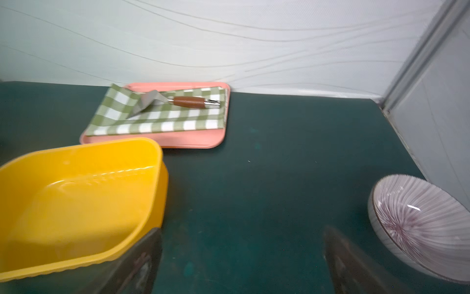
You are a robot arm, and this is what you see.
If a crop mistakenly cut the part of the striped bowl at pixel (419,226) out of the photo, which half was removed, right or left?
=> right
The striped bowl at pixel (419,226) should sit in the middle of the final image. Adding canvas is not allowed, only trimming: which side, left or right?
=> left
